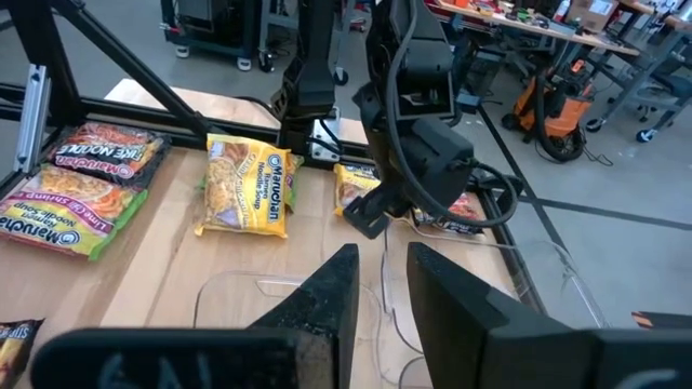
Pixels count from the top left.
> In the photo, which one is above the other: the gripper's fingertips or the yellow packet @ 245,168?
The yellow packet @ 245,168 appears above the gripper's fingertips in the photo.
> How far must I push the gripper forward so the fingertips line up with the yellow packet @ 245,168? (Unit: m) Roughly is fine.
Measured along the approach axis, the fingertips are short of the yellow packet @ 245,168 by 0.38 metres.
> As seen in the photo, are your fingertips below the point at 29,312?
No.
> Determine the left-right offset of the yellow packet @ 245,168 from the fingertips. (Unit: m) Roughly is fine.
The lateral move that lines the hand up with the yellow packet @ 245,168 is 0.15 metres left.
